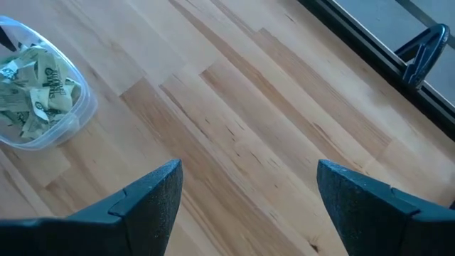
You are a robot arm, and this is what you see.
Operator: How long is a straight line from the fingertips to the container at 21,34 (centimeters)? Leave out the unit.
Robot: 28.2
